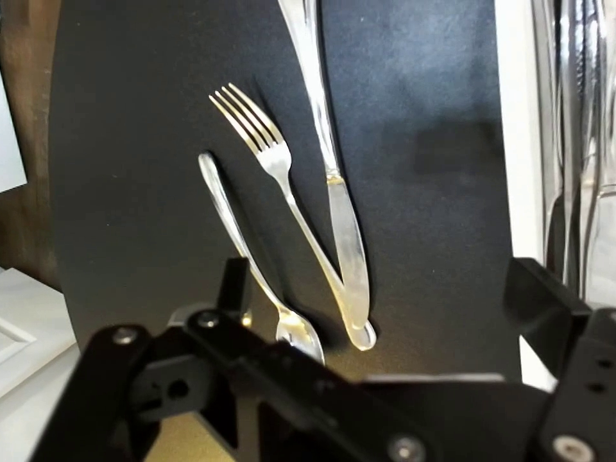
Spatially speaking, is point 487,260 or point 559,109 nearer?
point 559,109

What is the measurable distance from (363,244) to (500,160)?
96 mm

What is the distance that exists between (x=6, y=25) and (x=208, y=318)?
164.6 cm

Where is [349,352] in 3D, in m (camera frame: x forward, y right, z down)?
(0.344, 0.030, 0.089)

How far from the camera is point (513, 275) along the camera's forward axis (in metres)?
0.156

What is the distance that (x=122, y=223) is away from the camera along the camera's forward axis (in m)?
0.387

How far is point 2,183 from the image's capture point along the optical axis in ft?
4.975

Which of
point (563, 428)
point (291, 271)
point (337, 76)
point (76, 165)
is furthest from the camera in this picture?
point (76, 165)

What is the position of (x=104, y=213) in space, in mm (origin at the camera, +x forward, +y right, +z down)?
(392, -172, -14)

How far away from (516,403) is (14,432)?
5.664ft

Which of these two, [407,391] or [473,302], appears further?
[473,302]

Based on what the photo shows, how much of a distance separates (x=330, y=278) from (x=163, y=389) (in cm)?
21.7

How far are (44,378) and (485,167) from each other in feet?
5.595

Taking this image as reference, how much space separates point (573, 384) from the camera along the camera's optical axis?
0.285ft

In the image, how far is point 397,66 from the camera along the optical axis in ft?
0.840

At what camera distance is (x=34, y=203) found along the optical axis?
5.339 ft

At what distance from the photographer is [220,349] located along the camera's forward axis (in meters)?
0.103

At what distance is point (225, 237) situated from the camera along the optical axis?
0.349m

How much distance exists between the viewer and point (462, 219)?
0.273 meters

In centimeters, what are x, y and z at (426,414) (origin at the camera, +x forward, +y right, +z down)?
(8.7, 2.2, 3.4)

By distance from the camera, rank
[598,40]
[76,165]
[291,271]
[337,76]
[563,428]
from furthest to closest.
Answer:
[76,165]
[291,271]
[337,76]
[598,40]
[563,428]

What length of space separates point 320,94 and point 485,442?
22.9cm

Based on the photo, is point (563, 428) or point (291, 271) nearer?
point (563, 428)
